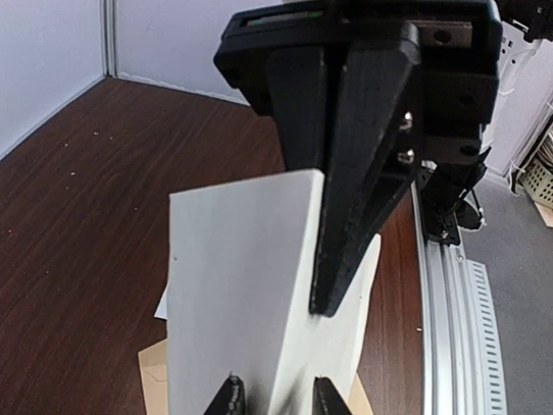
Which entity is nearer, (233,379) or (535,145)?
(233,379)

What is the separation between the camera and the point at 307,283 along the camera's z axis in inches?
3.53

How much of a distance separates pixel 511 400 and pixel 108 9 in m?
1.034

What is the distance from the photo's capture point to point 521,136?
0.642 m

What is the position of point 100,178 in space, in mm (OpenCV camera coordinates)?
(-264, -44, 470)

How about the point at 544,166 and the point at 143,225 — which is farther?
the point at 544,166

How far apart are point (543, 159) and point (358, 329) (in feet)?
2.474

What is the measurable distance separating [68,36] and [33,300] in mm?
552

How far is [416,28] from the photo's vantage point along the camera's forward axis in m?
0.089

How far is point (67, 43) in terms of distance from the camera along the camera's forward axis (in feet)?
1.883

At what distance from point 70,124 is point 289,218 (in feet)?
2.055

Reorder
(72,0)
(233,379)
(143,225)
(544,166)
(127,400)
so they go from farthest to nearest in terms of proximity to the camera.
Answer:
(544,166) → (72,0) → (143,225) → (127,400) → (233,379)

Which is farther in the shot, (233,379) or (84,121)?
(84,121)

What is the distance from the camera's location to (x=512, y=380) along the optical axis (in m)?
0.341

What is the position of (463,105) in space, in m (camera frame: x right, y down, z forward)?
(0.068, -0.037, 0.109)

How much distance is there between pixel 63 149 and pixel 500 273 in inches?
29.88

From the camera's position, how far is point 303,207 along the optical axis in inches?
3.49

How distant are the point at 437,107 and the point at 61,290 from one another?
0.400 metres

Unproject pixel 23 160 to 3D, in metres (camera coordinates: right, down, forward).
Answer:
(-0.424, -0.081, 0.468)

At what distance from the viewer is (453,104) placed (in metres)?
0.110

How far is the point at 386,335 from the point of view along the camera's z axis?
1.232 ft

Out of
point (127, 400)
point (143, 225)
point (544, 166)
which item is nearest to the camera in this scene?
point (127, 400)

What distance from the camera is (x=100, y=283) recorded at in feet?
1.160
